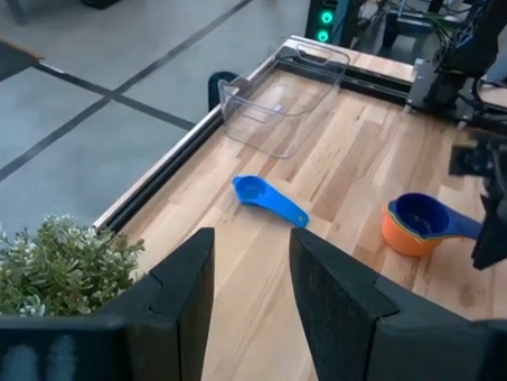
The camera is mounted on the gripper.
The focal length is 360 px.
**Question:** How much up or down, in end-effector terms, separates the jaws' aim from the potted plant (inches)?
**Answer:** Move 3.6 inches down.

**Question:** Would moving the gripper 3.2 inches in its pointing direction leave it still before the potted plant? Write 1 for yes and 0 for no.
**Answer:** 1

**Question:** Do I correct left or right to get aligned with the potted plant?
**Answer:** The potted plant? left.

